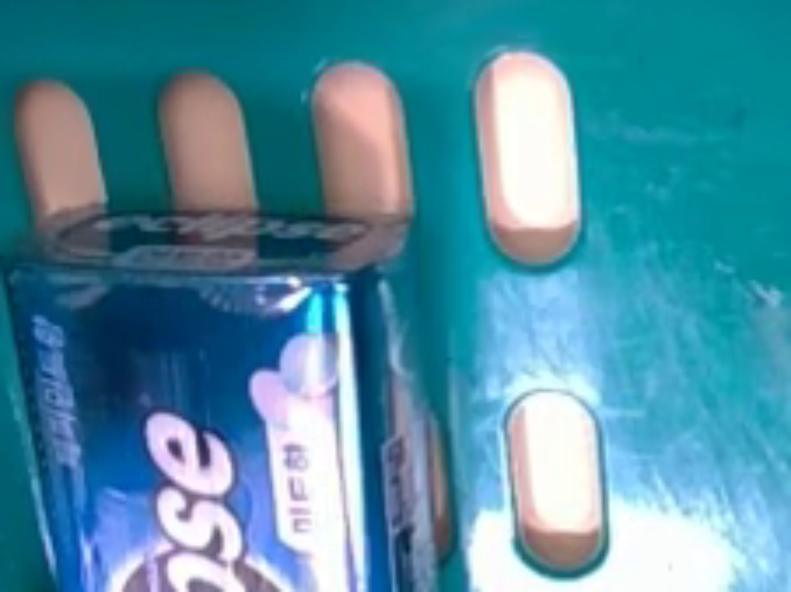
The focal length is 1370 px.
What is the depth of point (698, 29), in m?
0.138
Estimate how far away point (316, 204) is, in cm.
15.0
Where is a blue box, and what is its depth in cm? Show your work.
Pixel: (218, 383)
Endpoints: (58, 580), (433, 532)
Apparent span = sqrt((433 - 58)^2 + (580 - 532)^2) = 378 px
Physical span ≈ 4.0 cm
Depth = focal length * physical span / apparent span = 1370 * 4.0 / 378 = 14.5 cm
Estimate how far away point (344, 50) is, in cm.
14.3
